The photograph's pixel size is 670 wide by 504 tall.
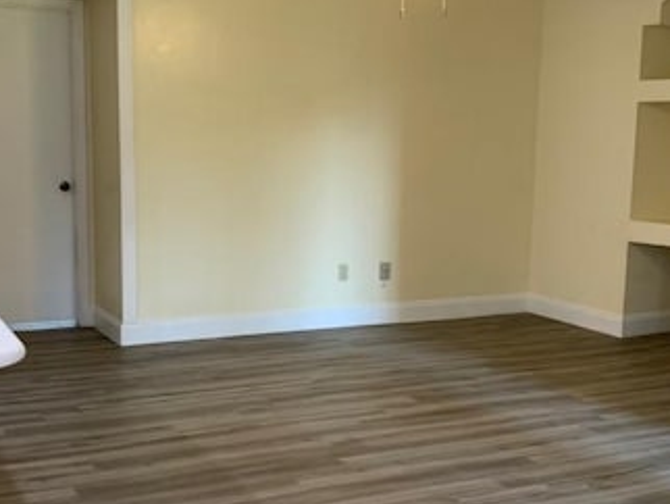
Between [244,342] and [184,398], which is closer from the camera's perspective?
[184,398]

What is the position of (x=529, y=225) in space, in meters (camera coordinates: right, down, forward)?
(1.44, -0.19, 7.19)

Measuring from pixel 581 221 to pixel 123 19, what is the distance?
3.33 m

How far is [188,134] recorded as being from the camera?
600 centimetres

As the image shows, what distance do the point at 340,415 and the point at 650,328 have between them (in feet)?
9.76

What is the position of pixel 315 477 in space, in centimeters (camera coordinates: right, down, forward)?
(-8, 86, 369)

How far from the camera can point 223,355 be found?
18.9ft

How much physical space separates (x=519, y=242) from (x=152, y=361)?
2.97 metres

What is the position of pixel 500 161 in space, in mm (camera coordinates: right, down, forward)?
(1191, -649, 6998)

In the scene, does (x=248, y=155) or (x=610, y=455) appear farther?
(x=248, y=155)

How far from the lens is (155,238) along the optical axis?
19.6 feet

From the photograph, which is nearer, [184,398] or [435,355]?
[184,398]

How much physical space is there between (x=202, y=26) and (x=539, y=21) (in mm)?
2505

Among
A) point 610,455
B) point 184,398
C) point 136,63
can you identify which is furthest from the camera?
point 136,63

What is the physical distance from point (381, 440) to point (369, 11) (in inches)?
129

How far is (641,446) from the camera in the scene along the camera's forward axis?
4128 millimetres

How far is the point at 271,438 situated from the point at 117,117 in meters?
2.53

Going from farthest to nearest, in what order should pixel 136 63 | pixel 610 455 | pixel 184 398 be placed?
pixel 136 63 → pixel 184 398 → pixel 610 455

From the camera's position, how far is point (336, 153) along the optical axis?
6433mm

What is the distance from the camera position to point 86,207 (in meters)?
6.48

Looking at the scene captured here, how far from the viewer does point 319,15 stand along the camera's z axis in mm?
6284

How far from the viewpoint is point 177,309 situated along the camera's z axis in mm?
6115
